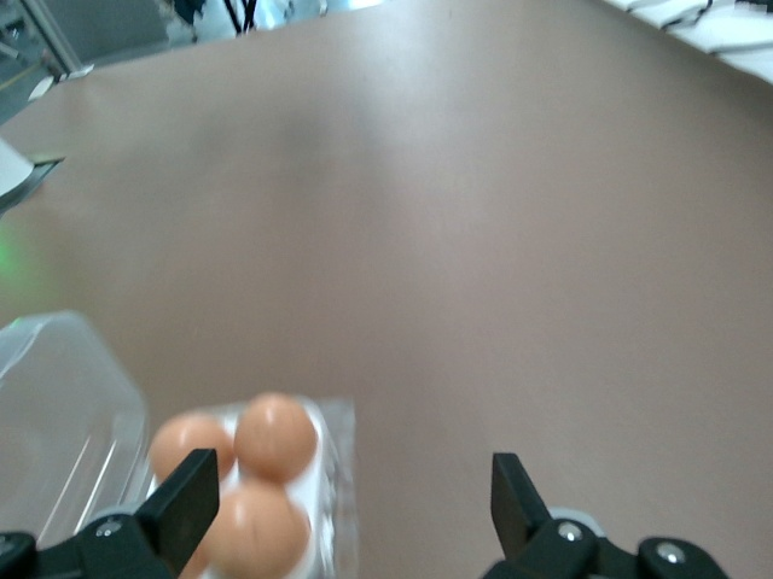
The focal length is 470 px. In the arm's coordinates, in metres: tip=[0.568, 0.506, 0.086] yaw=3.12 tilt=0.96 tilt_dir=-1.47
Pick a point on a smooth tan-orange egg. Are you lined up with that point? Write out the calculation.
Smooth tan-orange egg: at (191, 431)
Spot straight below the gripper: (403, 554)
Gap right in the image ≈ -0.094 m
Gap up in the image ≈ 0.043 m
Image right, in the arm's axes = (cos(yaw), sin(yaw)) = (cos(3.12), sin(3.12)) = (-1.000, 0.022)
Image up, in the arm's axes = (-sin(yaw), cos(yaw)) = (-0.022, -1.000)
Move = gap right × image right + gap up × image up = -0.094 × (-1.000, 0.022) + 0.043 × (-0.022, -1.000) = (0.093, -0.045) m
New position = tip + move = (0.568, 0.506) + (0.093, -0.045) = (0.661, 0.461) m
Distance to move = √(0.093² + (-0.045)²) = 0.103 m
Lined up (within 0.02 m)? 0.103 ≥ 0.02, so no
